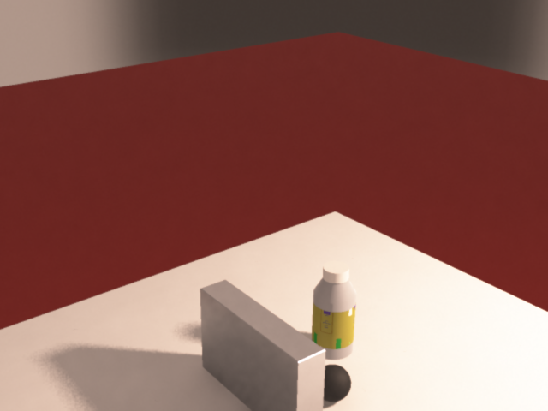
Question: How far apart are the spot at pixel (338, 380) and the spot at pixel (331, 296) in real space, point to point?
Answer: 10 cm.

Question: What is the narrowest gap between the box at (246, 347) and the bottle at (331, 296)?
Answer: 9 cm.

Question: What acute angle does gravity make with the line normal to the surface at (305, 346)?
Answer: 0 deg.

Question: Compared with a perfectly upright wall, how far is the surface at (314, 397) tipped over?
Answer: 0 deg.

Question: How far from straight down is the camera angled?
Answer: 66 deg.

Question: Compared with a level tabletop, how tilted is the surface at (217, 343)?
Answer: 90 deg.

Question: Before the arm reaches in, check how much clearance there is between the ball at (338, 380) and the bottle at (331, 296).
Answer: 5 cm.

